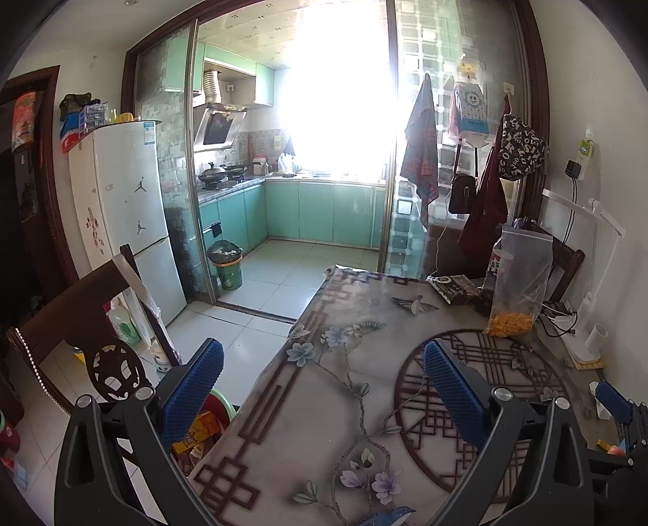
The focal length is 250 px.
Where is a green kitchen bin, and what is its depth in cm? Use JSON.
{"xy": [229, 263], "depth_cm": 192.4}
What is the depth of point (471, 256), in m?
1.073
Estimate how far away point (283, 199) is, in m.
2.785
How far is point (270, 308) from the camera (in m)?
1.839
